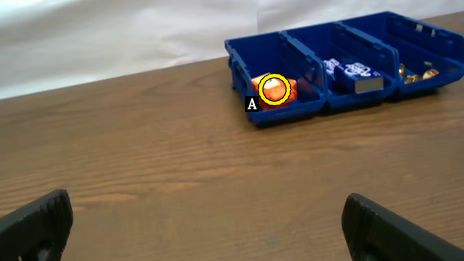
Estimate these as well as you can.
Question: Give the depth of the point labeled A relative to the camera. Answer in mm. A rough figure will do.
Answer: 396 mm

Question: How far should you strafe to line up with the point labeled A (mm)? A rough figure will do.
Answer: right: 84 mm

